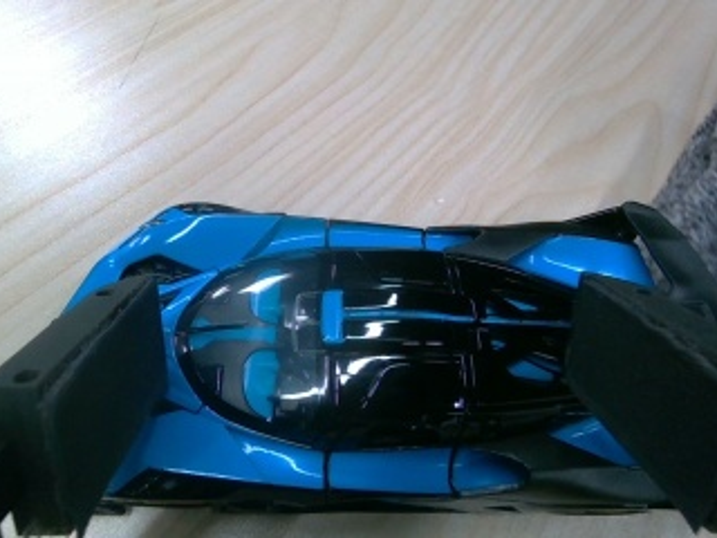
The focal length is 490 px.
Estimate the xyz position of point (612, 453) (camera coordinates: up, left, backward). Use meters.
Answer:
(-0.034, -0.047, -0.094)

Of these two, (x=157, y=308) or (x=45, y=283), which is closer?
(x=157, y=308)

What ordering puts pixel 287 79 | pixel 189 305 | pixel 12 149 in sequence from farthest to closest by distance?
pixel 287 79 → pixel 12 149 → pixel 189 305

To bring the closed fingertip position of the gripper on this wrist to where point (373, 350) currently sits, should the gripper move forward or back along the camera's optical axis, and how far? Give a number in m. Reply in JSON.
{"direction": "back", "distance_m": 0.018}

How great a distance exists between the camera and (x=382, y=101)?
0.18 metres

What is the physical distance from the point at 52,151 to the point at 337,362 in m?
0.12

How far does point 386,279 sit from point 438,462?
3.8 centimetres

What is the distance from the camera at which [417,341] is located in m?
0.10

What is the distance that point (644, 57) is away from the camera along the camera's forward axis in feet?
0.73

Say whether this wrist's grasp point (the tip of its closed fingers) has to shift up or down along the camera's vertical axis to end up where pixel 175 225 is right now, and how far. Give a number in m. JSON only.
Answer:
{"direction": "up", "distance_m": 0.018}

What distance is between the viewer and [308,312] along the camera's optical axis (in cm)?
10.0

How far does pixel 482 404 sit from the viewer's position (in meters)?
0.10

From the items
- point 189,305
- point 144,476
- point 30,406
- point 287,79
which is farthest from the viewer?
point 287,79

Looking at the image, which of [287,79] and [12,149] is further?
[287,79]

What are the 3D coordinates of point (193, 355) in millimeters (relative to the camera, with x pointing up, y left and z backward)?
(-18, 35, -100)

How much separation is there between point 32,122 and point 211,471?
13.5 centimetres

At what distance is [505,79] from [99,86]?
0.15 m

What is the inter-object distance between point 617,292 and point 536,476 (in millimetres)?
40

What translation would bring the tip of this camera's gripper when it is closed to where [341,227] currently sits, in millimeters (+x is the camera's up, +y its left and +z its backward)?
(18, 4, -7)

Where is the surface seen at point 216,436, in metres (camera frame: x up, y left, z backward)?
(-0.032, 0.027, -0.091)

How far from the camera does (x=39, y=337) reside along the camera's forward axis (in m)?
0.07

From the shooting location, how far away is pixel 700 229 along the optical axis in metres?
0.15

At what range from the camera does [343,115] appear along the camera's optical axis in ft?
0.58

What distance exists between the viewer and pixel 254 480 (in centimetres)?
8.9

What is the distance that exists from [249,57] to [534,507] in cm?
17.3

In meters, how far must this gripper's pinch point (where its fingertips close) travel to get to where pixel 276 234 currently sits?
0.03

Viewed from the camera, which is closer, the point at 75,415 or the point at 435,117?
the point at 75,415
